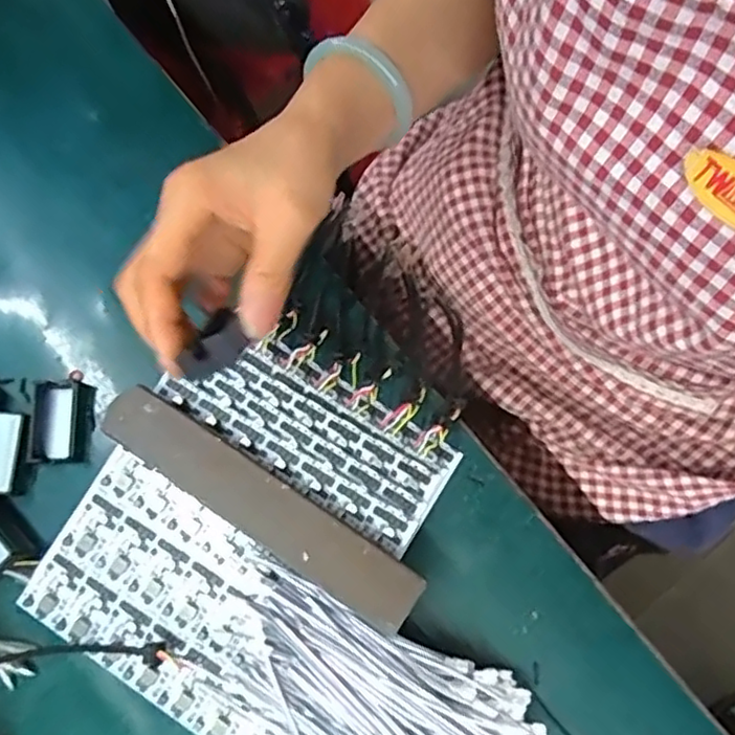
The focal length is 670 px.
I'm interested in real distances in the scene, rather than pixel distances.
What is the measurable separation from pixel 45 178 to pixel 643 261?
39.4 centimetres

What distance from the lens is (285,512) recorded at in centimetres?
36.3

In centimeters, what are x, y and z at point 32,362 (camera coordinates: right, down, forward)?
(-22.3, -0.3, 44.7)

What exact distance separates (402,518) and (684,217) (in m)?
0.215

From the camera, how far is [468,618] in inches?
15.36

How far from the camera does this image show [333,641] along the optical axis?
1.160 ft

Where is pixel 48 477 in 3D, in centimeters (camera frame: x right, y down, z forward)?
(-20.4, 7.1, 42.9)

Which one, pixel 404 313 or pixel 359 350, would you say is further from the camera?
pixel 404 313

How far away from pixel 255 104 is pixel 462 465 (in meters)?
0.623

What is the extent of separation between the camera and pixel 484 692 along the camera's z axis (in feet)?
1.191

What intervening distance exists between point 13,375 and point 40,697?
7.96 inches

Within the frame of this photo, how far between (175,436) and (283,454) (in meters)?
0.062

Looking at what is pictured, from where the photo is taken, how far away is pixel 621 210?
283 mm

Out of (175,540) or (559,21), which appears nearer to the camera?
(559,21)

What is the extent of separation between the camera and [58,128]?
0.472 metres

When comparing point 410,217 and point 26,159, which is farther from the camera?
point 410,217

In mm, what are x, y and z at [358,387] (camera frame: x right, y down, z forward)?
(-6, 13, 419)

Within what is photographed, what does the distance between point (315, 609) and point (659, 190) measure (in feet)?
0.859

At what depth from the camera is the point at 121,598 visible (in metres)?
0.382

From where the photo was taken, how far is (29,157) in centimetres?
46.7

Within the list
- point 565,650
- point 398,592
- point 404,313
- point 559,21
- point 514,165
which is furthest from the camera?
point 404,313

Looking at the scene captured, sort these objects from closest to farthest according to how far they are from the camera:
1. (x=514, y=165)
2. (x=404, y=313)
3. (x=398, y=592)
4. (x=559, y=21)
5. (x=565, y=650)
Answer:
(x=559, y=21) < (x=398, y=592) < (x=565, y=650) < (x=514, y=165) < (x=404, y=313)

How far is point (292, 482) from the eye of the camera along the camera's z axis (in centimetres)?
38.7
